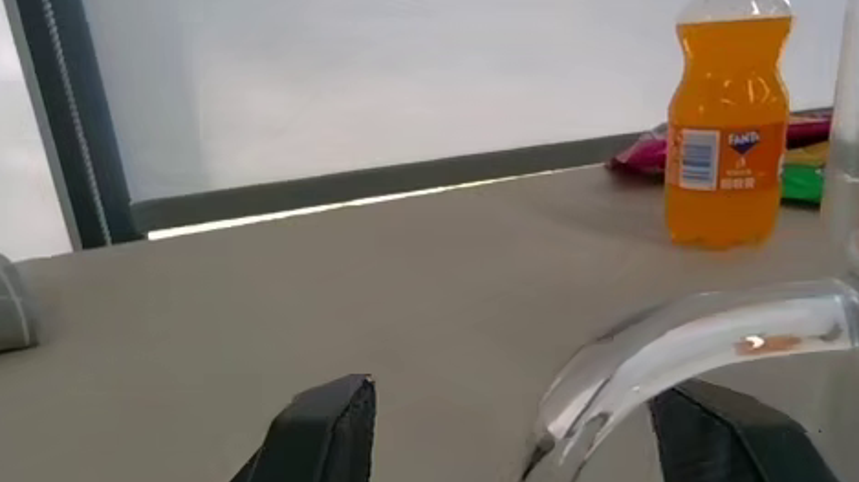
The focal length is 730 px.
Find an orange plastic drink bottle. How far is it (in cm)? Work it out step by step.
Pixel: (728, 107)
Edges: (679, 83), (784, 88)
Apparent size = √((784 − 679)² + (88 − 83)²) = 105 px
Real size ≈ 5.1 cm
Depth = focal length × real size ÷ apparent size = 730 × 5.1 ÷ 105 = 35.5 cm
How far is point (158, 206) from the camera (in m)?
0.63
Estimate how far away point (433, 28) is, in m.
0.68
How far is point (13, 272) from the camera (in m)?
0.36
